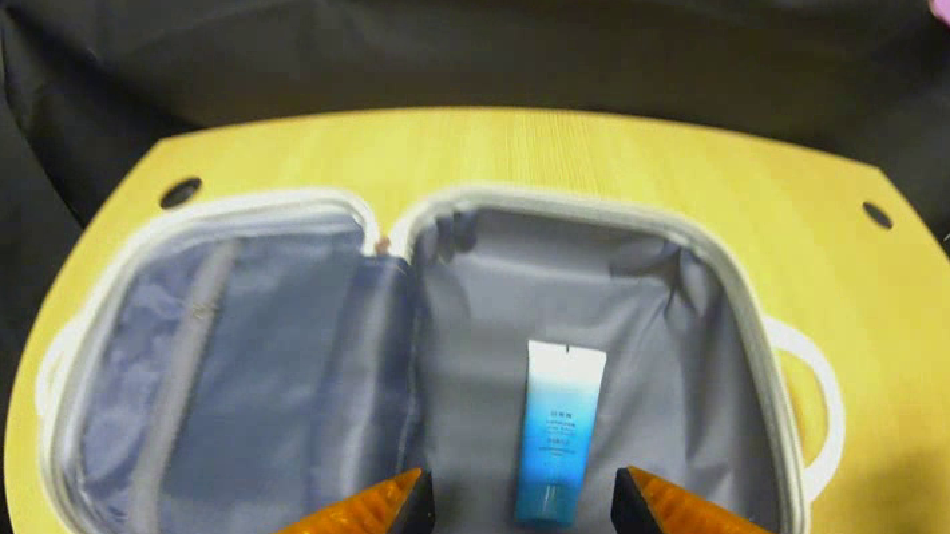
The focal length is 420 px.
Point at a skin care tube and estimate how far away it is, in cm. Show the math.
Position in the image: (567, 368)
Edges: (524, 432), (591, 437)
Size in pixels = sqrt((591 - 524)**2 + (437 - 432)**2) = 67 px
Actual size ~ 3.5 cm
Distance from the camera = focal length * actual size / size in pixels = 420 * 3.5 / 67 = 21.9 cm
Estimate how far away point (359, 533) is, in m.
0.093
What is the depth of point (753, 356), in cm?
20.8
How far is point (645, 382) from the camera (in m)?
0.243
